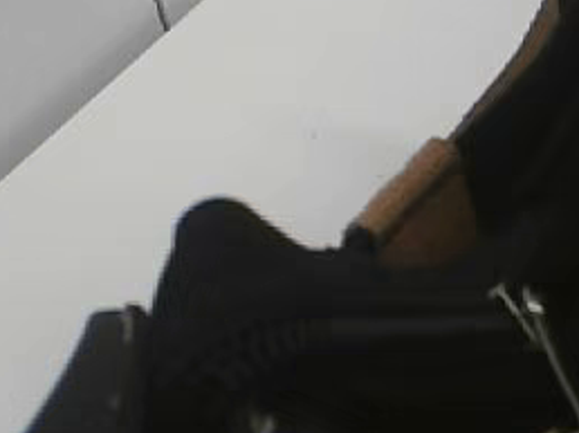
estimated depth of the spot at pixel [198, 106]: 568 mm
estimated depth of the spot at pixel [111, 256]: 498 mm
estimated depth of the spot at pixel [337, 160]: 519 mm
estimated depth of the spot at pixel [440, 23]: 583 mm
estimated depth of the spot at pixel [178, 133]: 556 mm
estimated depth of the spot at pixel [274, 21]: 613 mm
